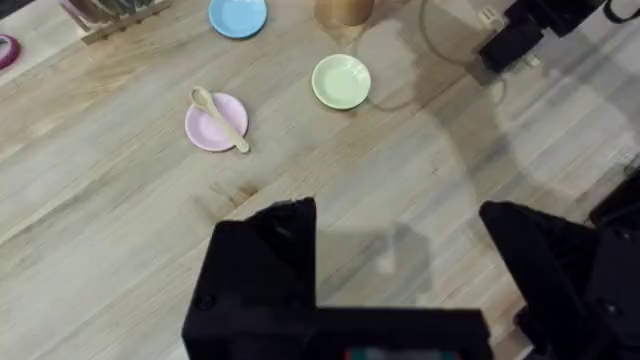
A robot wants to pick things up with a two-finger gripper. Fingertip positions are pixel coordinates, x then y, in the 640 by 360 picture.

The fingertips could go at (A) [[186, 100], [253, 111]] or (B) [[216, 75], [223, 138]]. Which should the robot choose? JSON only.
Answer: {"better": "A", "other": "slips"}

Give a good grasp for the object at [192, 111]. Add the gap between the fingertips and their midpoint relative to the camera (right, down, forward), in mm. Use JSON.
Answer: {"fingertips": [[186, 139], [248, 107]], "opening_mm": 90, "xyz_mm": [-130, -78, 475]}

